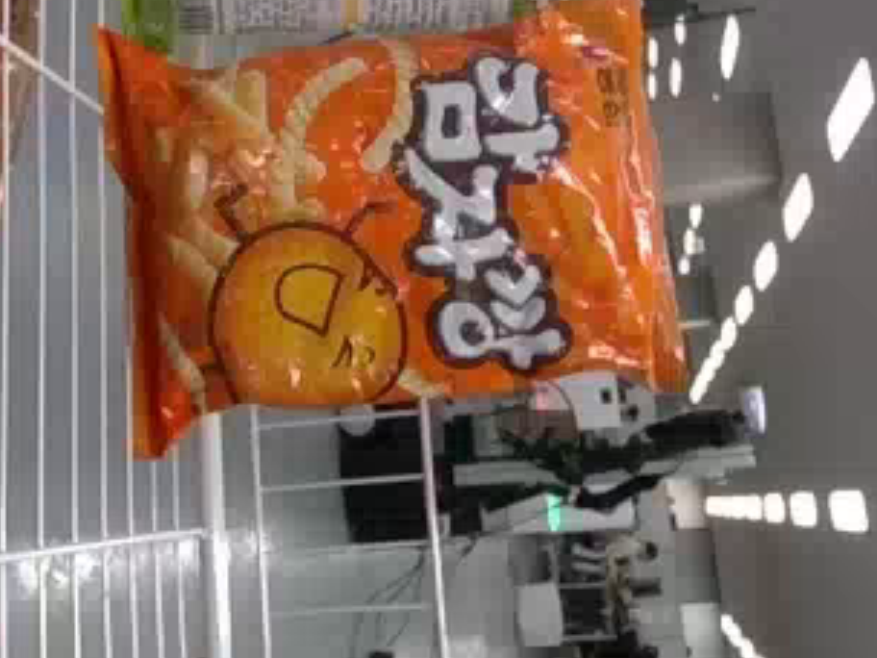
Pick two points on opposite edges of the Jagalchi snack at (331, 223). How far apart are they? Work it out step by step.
Real size ≈ 21.6 cm
Opposite edges: (128, 243), (659, 192)
Apparent size = √((659 - 128)² + (243 - 192)²) = 533 px
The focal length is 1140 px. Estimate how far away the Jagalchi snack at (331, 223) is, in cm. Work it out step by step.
Distance from the camera = focal length × real size / apparent size = 1140 × 21.6 / 533 = 46.2 cm
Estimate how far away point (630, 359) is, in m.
0.47
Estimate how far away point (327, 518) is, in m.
4.08
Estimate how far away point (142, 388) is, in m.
0.45
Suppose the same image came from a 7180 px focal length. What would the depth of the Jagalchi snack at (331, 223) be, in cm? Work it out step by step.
Distance from the camera = focal length × real size / apparent size = 7180 × 21.6 / 533 = 291.0 cm
